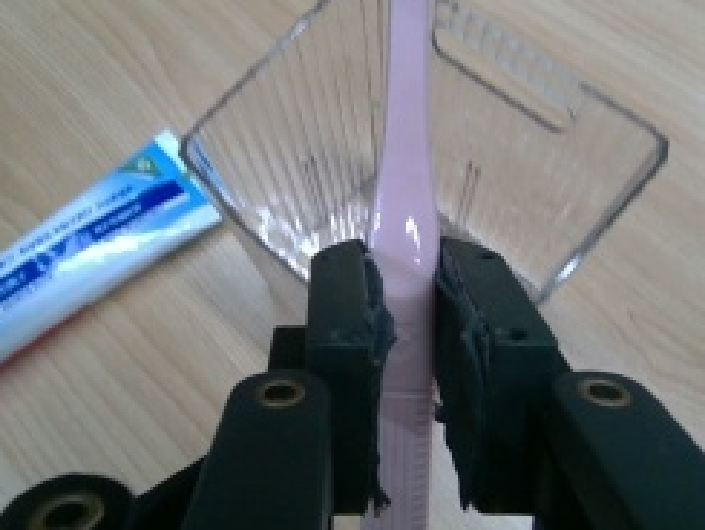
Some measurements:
> For the surface at (x=1, y=145) and the surface at (x=412, y=30), whose distance to the camera is larger? Use a full sentence.
Ranking the surface at (x=1, y=145) and the surface at (x=412, y=30) by depth, the farther comes out as the surface at (x=1, y=145).
> Estimate the camera's range to the surface at (x=225, y=234). Use a full sentence.
Along the camera's viewing axis, the surface at (x=225, y=234) is 11.5 inches out.
> Estimate how far from the lens the surface at (x=1, y=280) is. Tell me briefly.
The surface at (x=1, y=280) is at a depth of 10.2 inches.
> Taking the surface at (x=611, y=436) as the closer one, how much farther is the surface at (x=700, y=180)? Use a full sentence.
The surface at (x=700, y=180) sits deeper in the scene than the surface at (x=611, y=436), by 8.8 inches.
> Say how far the surface at (x=151, y=108) is from the surface at (x=1, y=280). Use a full sentence.
The surface at (x=1, y=280) lies at a distance from the surface at (x=151, y=108) of about 4.6 inches.
> how far away is the surface at (x=151, y=108) from the camera in this shot
Tell me briefly.
The depth of the surface at (x=151, y=108) is 12.8 inches.
